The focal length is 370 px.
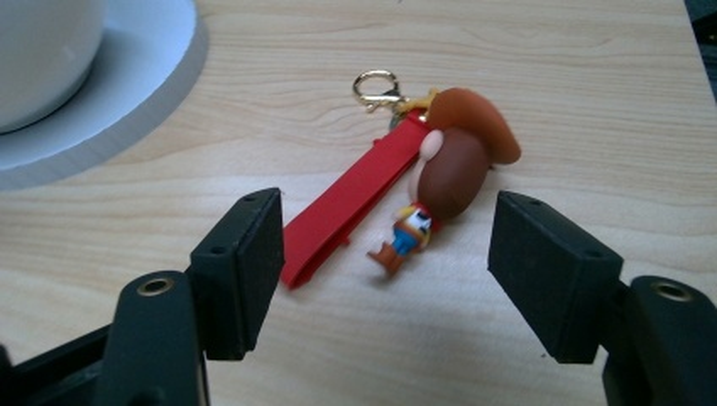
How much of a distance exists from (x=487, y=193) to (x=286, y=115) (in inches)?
4.10

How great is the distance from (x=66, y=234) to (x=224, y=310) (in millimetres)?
138

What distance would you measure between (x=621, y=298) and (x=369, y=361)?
0.08 meters

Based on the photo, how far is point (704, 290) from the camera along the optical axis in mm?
128

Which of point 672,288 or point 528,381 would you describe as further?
point 528,381

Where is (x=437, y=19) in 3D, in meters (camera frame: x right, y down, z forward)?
(0.047, -0.108, 0.213)

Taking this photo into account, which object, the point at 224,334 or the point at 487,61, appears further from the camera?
the point at 487,61

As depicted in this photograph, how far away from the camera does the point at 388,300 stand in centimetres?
13.6

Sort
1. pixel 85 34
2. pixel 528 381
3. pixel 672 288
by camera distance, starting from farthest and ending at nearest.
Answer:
pixel 85 34 > pixel 528 381 > pixel 672 288

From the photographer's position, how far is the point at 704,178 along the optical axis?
15.0 centimetres

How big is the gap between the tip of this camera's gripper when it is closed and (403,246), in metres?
0.02

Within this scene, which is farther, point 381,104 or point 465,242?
point 381,104

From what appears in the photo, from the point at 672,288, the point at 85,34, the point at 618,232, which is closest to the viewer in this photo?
the point at 672,288

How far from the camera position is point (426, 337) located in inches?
5.07

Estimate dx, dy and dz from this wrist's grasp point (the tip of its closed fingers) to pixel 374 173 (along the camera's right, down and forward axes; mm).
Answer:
(-2, -21, 41)

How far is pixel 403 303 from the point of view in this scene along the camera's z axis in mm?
135

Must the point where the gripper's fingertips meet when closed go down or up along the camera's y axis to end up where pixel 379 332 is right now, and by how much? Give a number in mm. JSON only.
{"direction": "down", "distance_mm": 38}

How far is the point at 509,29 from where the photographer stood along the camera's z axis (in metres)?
0.20

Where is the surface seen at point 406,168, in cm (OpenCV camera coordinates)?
(2.2, -1.6, 16.0)

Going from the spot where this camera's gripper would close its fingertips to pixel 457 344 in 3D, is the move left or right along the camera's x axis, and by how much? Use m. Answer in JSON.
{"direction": "right", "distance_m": 0.026}

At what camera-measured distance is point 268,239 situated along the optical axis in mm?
91

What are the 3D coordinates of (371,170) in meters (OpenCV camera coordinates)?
(0.006, -0.014, 0.154)

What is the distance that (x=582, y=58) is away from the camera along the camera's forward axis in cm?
18.8

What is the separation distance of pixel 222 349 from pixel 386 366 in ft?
0.22

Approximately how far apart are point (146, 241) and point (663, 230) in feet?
0.69

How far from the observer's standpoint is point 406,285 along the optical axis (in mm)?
138

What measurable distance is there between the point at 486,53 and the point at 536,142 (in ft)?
0.21
